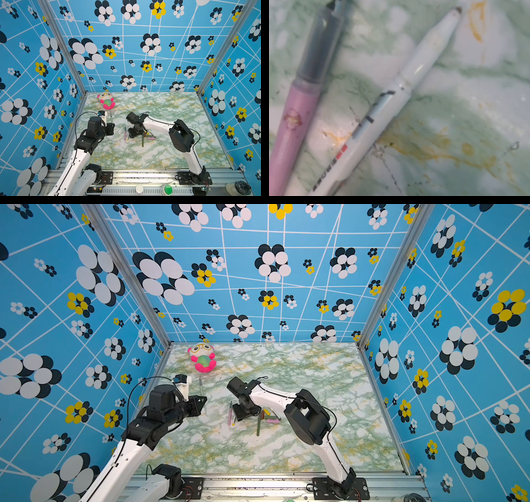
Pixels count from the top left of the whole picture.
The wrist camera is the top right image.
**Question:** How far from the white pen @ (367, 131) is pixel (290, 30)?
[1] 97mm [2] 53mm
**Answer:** [2]

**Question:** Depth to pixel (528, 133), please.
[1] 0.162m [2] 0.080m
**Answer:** [2]

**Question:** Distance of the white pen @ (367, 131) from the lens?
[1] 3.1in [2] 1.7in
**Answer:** [1]

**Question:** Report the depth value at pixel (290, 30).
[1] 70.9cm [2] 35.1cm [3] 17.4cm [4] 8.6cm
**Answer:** [4]

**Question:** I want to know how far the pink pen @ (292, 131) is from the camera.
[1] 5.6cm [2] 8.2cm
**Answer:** [2]

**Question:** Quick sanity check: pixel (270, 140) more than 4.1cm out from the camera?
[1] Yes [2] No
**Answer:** [1]

